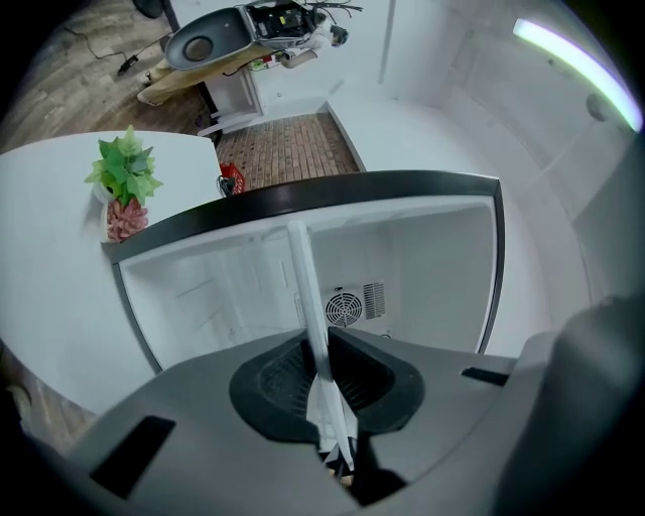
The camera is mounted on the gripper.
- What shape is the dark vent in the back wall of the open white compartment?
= The dark vent is round.
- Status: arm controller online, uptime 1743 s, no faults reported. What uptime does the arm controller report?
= The arm controller reports an uptime of 1743 s.
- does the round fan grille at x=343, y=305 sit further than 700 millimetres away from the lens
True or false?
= false
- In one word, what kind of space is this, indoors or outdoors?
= Indoors
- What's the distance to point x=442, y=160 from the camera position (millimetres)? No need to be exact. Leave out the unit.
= 953
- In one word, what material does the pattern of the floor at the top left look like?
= Wood
